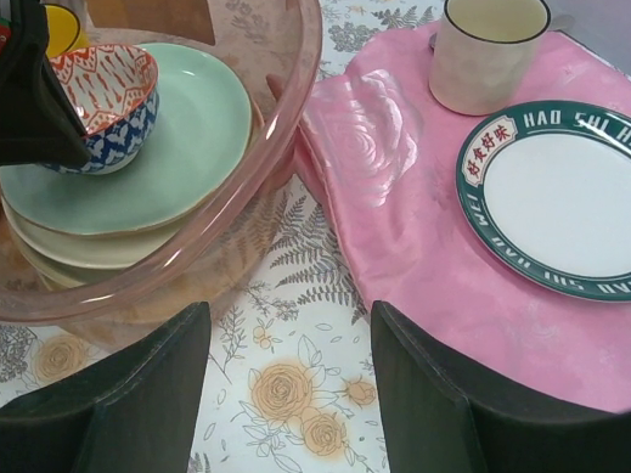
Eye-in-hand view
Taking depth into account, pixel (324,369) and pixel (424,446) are 0.267 metres apart.
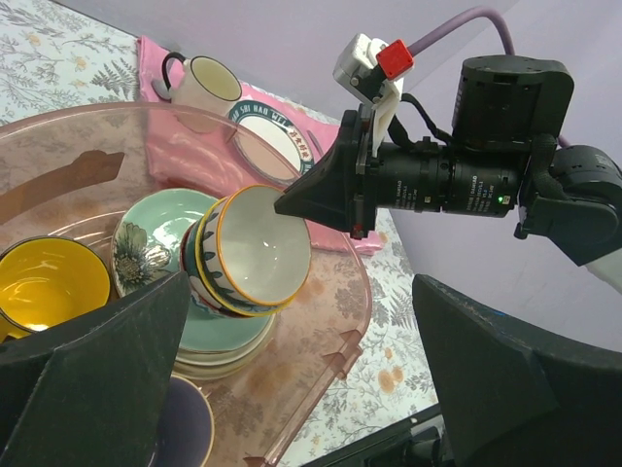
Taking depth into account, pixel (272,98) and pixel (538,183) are 0.650 metres apart.
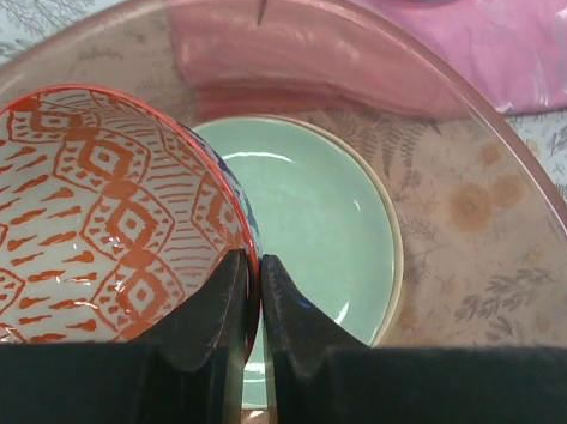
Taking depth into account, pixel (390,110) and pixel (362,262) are 0.164 metres apart.
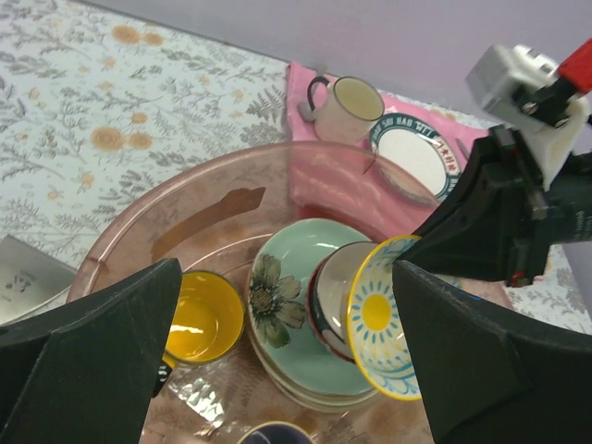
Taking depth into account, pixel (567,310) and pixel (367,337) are 0.575 metres apart.
